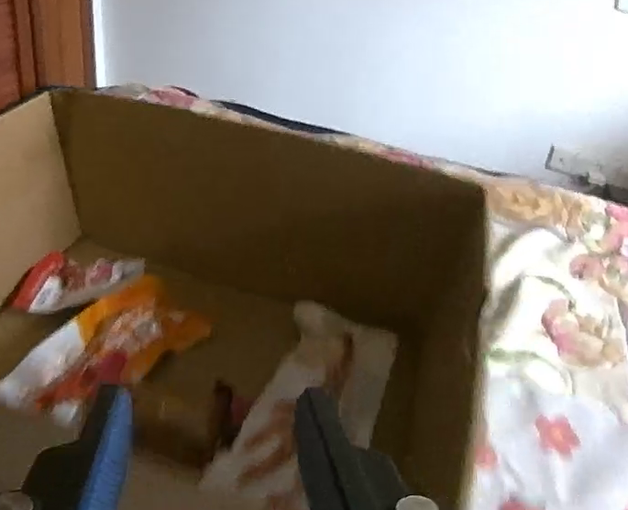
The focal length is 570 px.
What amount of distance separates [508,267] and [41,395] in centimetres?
81.5

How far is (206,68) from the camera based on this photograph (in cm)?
205.3

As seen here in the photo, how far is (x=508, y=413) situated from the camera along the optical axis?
0.344 m

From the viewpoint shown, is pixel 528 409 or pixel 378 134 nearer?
pixel 528 409

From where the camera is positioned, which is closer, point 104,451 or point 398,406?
point 104,451

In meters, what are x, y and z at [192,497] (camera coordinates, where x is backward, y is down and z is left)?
(-0.146, 0.069, 0.032)

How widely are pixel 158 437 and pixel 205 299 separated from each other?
0.412 feet

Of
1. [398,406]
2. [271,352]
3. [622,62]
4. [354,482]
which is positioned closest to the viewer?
[354,482]

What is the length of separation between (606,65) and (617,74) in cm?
4.9

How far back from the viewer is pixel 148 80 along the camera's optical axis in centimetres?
215.0

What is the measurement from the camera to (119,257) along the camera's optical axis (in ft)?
1.355

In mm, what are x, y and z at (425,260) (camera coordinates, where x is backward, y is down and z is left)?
(-349, 3, -70)

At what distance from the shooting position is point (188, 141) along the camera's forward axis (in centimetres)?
35.3

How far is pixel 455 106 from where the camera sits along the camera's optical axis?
6.096ft

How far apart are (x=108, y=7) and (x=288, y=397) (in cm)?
215.5

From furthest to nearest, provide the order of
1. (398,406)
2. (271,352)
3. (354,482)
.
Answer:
1. (271,352)
2. (398,406)
3. (354,482)

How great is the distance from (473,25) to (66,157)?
1.628 m

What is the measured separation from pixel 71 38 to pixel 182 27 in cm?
43.0

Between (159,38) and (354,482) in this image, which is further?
(159,38)

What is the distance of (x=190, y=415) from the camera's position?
290 mm

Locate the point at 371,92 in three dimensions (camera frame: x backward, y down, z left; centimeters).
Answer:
(-191.9, -56.4, -21.3)

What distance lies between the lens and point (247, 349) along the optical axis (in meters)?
0.356

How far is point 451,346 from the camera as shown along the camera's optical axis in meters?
0.265
